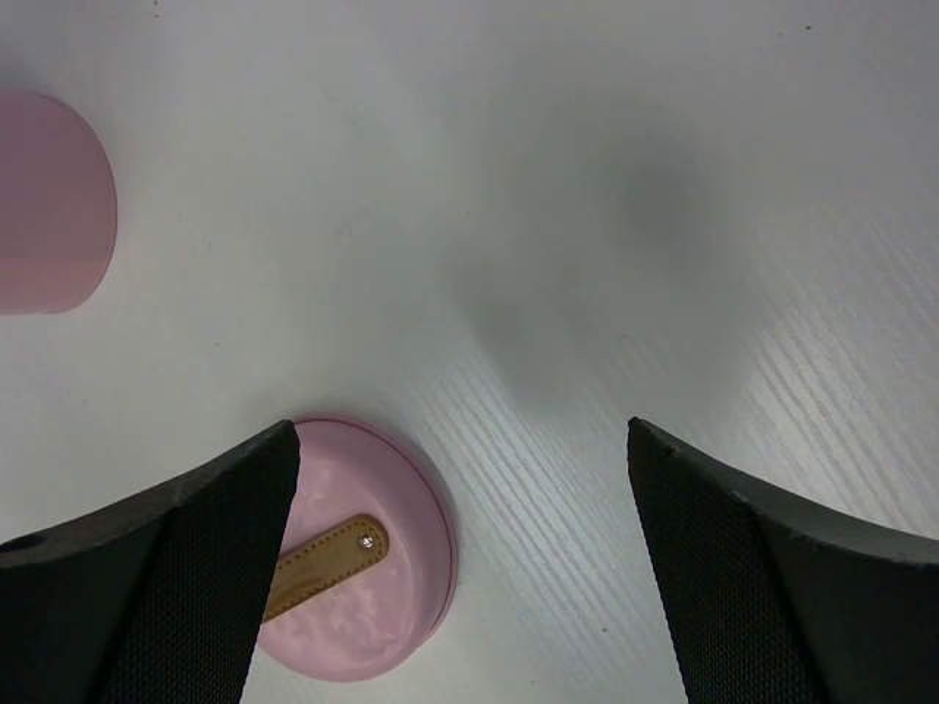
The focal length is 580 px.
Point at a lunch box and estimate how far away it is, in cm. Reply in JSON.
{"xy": [52, 198], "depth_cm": 23.7}
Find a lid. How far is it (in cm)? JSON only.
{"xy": [368, 587], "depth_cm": 21.5}
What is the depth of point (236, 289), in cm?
24.7
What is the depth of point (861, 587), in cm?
6.1
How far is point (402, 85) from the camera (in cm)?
21.0
